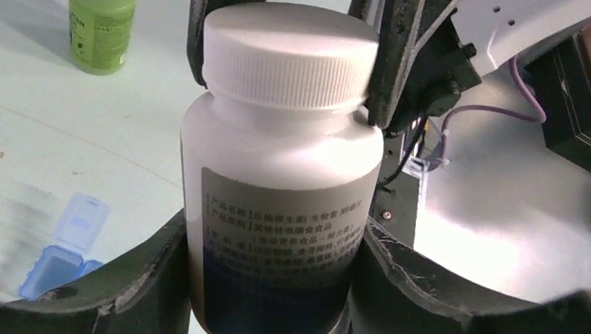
Is the spot at (x=241, y=133) at less than 70 millimetres from the camera? Yes or no? No
For this image, determine the depth of the spot at (x=557, y=61). No need to be exact. I'd say 675 millimetres.
Depth order question: does the spot at (x=330, y=164) come after the spot at (x=544, y=190) going away from the camera? Yes or no? No
How far into the scene is the spot at (x=274, y=87), counting from the camera? No need to be exact. About 79 millimetres from the camera.
the depth at the spot at (x=436, y=269)? No need to be exact. Depth: 90 millimetres.
